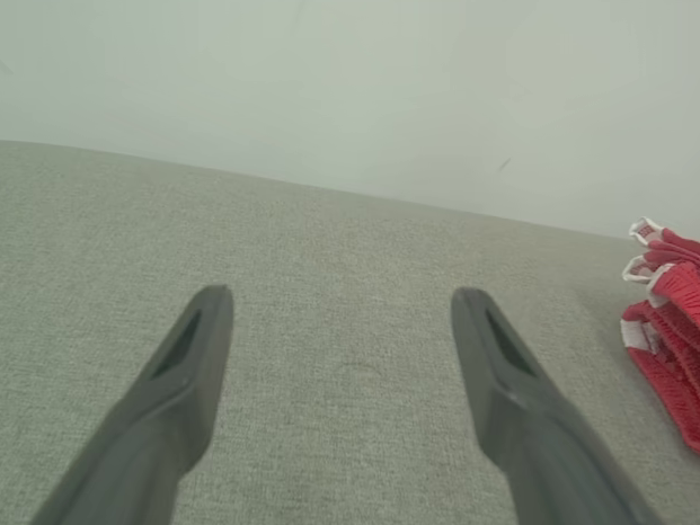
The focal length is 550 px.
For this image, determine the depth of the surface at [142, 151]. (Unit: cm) 64.1
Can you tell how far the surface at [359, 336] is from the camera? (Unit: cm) 28.7
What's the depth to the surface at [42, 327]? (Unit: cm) 25.1
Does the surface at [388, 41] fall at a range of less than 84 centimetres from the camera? Yes
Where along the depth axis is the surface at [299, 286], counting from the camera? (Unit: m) 0.315
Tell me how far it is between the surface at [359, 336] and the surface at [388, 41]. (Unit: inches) 16.6
